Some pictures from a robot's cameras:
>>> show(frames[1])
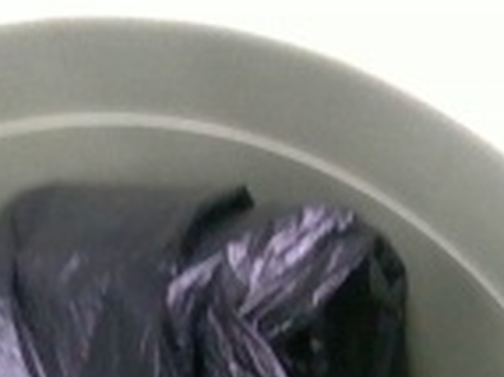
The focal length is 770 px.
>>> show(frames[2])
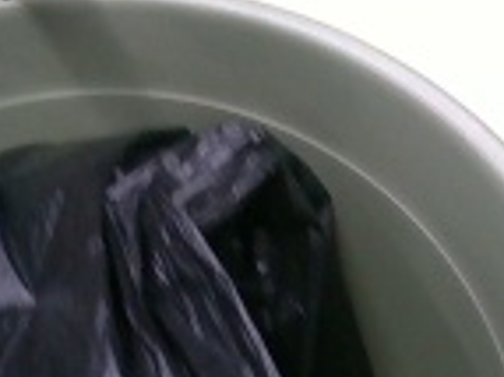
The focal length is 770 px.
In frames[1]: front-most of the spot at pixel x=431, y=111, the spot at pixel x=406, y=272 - The spot at pixel x=431, y=111
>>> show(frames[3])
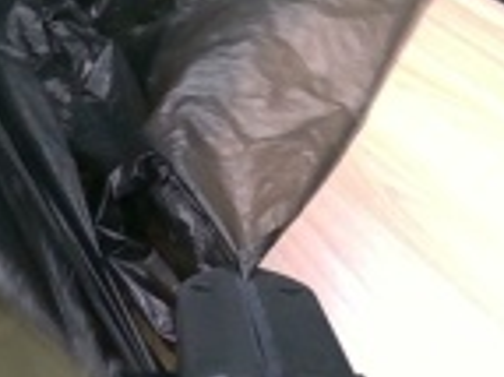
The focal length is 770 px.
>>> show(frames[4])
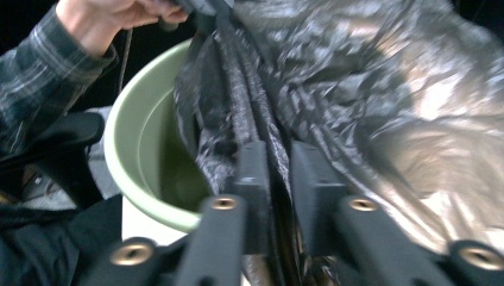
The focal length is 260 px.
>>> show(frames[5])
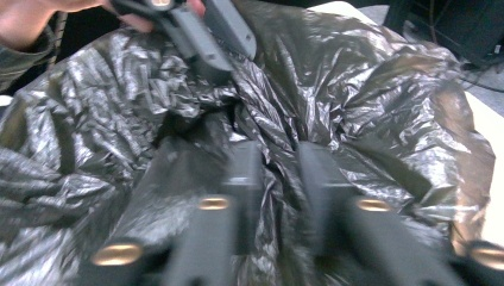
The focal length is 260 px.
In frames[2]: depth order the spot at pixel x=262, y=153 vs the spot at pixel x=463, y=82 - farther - The spot at pixel x=463, y=82
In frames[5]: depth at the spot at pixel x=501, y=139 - 342 mm
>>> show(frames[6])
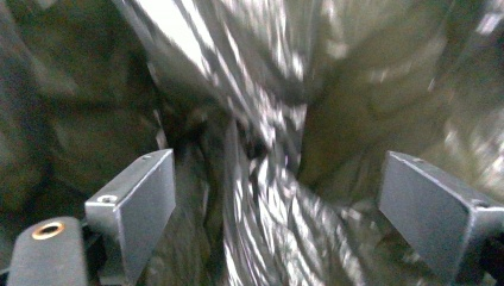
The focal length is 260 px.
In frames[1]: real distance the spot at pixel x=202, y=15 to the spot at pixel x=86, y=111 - 35 mm
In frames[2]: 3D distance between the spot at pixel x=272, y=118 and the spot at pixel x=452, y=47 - 300 mm
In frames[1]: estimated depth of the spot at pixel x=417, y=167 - 163 mm
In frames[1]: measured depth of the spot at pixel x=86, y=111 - 171 mm
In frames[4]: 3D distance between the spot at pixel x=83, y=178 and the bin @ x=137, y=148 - 443 mm
